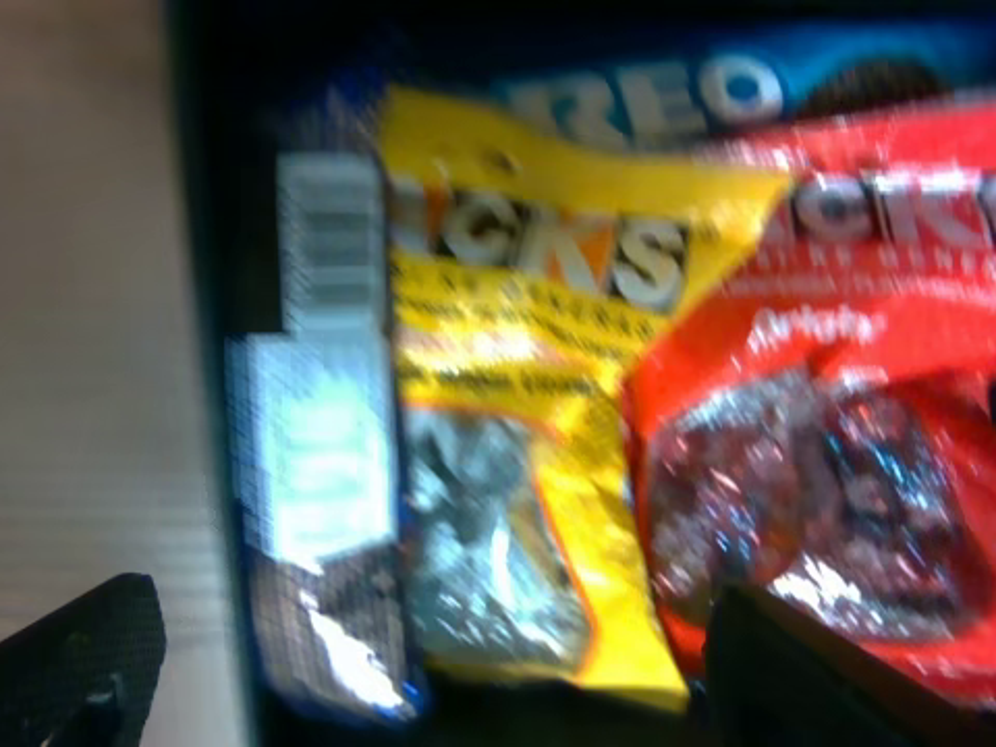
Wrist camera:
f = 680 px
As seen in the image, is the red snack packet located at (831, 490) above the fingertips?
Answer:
Yes.
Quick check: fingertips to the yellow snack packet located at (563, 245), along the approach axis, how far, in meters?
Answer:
0.073m.
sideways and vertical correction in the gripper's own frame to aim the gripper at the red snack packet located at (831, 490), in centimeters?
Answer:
Right by 9.4cm / down by 2.0cm.
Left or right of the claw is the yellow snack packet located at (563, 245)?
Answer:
Right.
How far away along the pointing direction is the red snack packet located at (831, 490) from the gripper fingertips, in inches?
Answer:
2.3in.
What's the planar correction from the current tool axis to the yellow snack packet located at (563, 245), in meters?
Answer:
Right by 0.030m / up by 0.033m.
